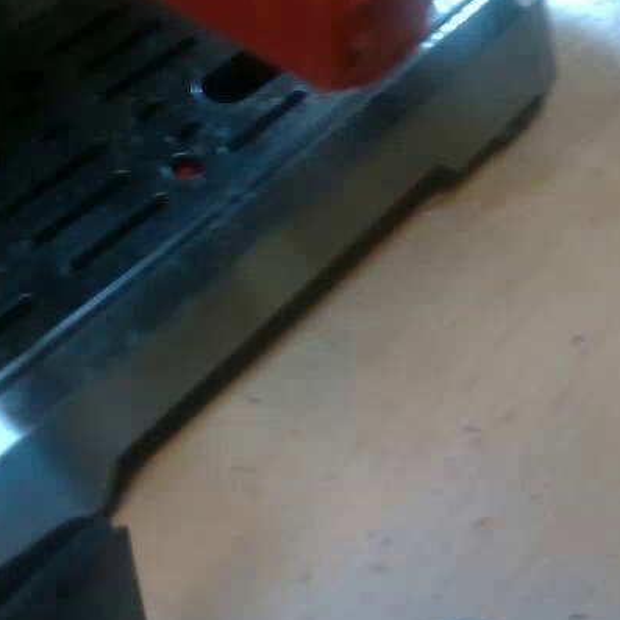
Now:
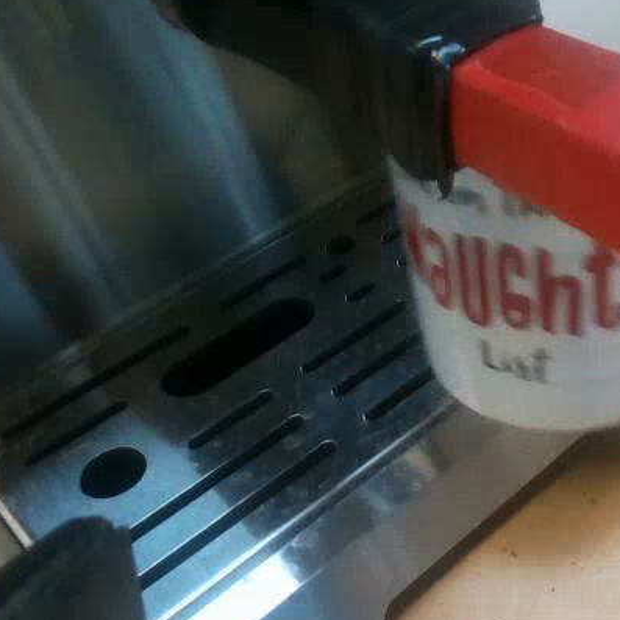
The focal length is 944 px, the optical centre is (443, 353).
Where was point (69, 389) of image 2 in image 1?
out of view
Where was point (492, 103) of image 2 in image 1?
out of view
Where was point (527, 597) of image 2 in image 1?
[267, 438]
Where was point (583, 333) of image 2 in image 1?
moved
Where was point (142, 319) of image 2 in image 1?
out of view
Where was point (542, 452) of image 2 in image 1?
[272, 292]
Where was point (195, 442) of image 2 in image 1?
out of view
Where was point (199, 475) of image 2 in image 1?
out of view
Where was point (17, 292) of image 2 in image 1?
out of view
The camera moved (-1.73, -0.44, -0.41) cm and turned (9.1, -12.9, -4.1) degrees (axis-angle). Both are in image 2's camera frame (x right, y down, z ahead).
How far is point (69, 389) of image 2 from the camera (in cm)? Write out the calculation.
Match in image 1: out of view, so can't triangulate
Depth by eye: about 29.6 cm
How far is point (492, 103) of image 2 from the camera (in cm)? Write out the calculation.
Match in image 1: out of view, so can't triangulate
Depth by eye: about 13.0 cm
